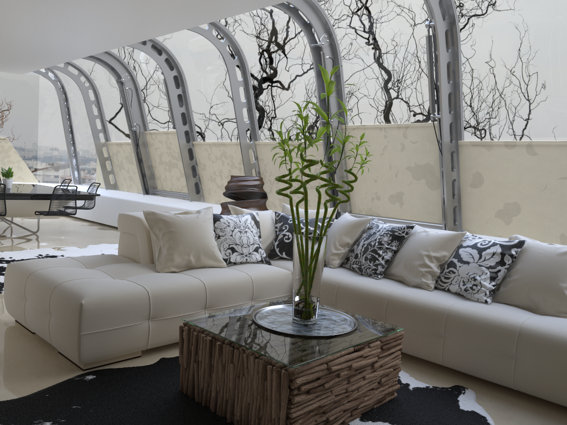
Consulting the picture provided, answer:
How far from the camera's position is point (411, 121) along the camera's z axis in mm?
5403

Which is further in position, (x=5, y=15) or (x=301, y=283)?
(x=5, y=15)

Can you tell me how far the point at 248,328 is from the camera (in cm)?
269

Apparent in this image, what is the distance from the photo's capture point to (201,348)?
2641 millimetres

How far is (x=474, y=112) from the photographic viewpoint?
4.89 meters

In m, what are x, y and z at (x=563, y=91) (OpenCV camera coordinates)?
(2.45, -1.06, 4.30)

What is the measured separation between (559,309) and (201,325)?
228 cm

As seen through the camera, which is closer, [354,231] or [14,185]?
[354,231]

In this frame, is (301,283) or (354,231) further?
(354,231)

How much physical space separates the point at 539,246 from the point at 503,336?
784 mm

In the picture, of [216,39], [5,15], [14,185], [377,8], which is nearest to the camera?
[377,8]

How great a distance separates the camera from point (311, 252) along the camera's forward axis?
2787 millimetres

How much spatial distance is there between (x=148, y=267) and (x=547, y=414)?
2.88 metres

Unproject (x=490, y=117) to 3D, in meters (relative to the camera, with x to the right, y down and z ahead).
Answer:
(2.02, -0.93, 4.80)

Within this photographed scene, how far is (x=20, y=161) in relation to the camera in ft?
36.7

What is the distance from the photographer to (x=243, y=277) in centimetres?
384

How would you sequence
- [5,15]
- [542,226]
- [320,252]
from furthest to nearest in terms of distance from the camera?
[5,15]
[542,226]
[320,252]

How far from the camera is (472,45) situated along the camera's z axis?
472 centimetres

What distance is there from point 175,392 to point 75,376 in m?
0.65

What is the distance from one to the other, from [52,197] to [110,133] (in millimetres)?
3216

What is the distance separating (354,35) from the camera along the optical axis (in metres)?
5.52

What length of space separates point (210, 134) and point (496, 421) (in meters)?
6.24

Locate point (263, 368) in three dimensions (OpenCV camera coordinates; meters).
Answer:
(-0.09, 0.74, 2.31)
